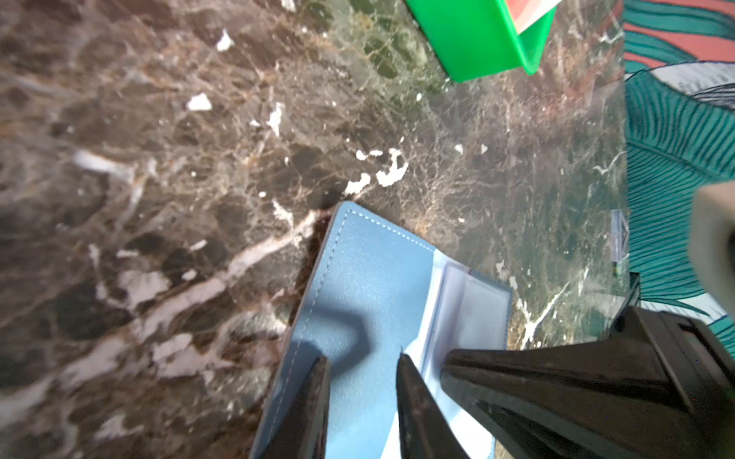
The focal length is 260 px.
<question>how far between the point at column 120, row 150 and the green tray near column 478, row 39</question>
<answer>Approximately 139 millimeters</answer>
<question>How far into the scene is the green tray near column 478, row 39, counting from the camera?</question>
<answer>Approximately 117 millimeters</answer>
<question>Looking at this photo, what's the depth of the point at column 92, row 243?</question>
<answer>Approximately 61 millimeters</answer>
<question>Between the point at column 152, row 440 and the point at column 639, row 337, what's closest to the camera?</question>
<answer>The point at column 152, row 440</answer>
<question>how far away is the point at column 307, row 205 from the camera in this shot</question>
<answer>Approximately 94 millimeters</answer>
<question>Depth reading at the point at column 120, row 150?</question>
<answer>Approximately 64 millimeters</answer>
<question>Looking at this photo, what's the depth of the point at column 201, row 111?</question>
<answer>Approximately 74 millimeters</answer>
